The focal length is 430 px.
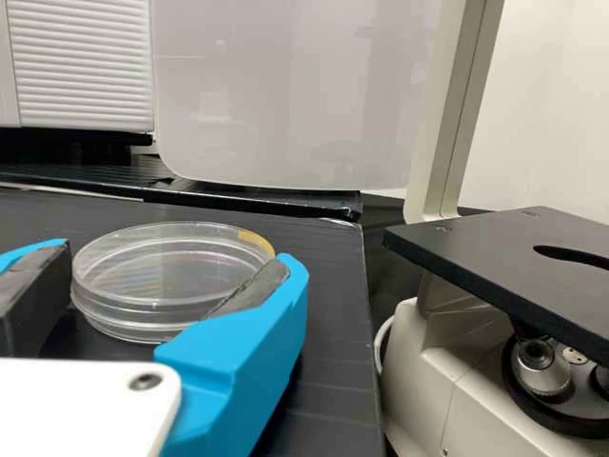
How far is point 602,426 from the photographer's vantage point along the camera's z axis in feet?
0.637

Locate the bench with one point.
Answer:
(324, 401)

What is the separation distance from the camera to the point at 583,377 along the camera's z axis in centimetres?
21.3

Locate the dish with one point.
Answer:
[171, 276]

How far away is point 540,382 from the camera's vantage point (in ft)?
0.688

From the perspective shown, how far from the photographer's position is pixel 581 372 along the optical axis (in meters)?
0.215

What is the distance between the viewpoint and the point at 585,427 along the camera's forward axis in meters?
0.196

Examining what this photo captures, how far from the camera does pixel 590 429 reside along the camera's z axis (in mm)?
196
